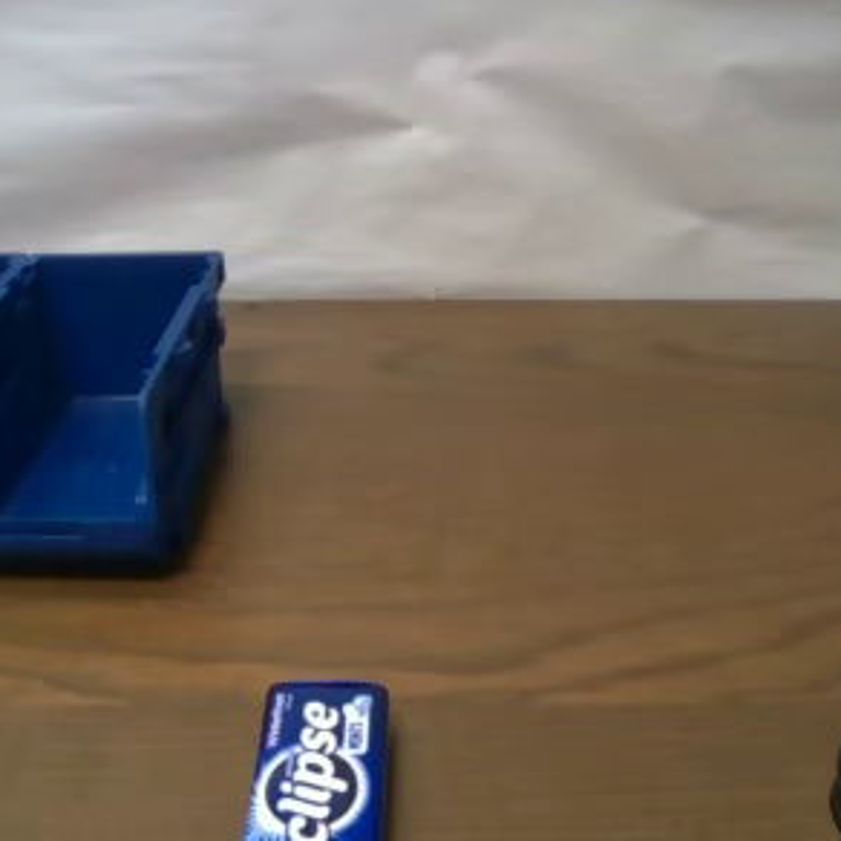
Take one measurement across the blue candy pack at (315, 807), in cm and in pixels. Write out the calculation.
Actual span ≈ 3.7 cm
Edge pixels: (248, 806), (384, 810)
Span in pixels = √((384 - 248)² + (810 - 806)²) = 136 px
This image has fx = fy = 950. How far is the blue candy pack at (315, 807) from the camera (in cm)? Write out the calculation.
Distance from the camera = focal length · actual span / span in pixels = 950 · 3.7 / 136 = 25.8 cm
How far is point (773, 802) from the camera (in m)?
0.29
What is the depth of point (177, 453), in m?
0.38
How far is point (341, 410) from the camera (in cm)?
49.9
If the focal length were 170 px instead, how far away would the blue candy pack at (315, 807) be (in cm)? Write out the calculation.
Distance from the camera = focal length · actual span / span in pixels = 170 · 3.7 / 136 = 4.6 cm
